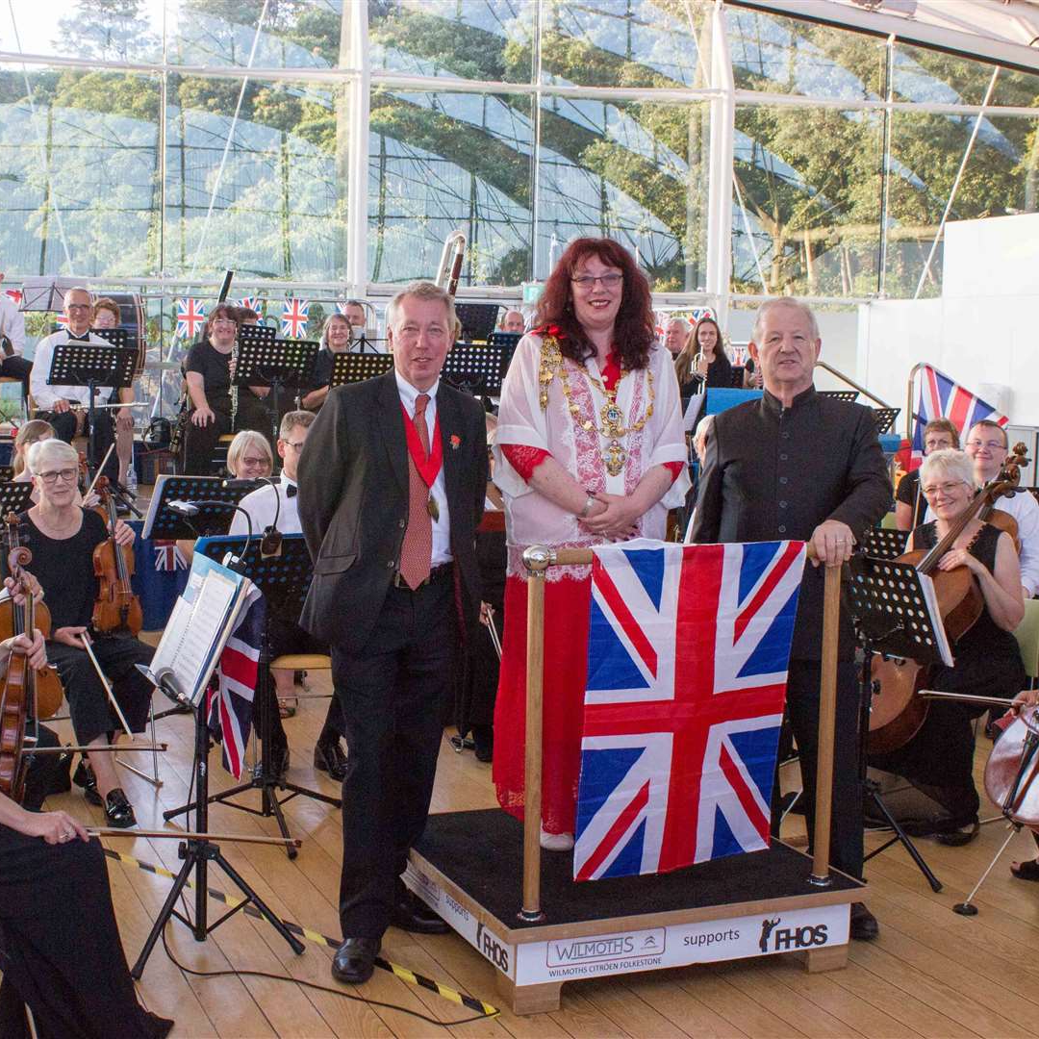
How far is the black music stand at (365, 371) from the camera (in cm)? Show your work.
Edges: (331, 372), (392, 358)
Actual span ≈ 38.9 cm
Span in pixels = √((392 - 331)² + (372 - 358)²) = 63 px
Focal length ≈ 1390 px
Depth = focal length · actual span / span in pixels = 1390 · 38.9 / 63 = 858.3 cm
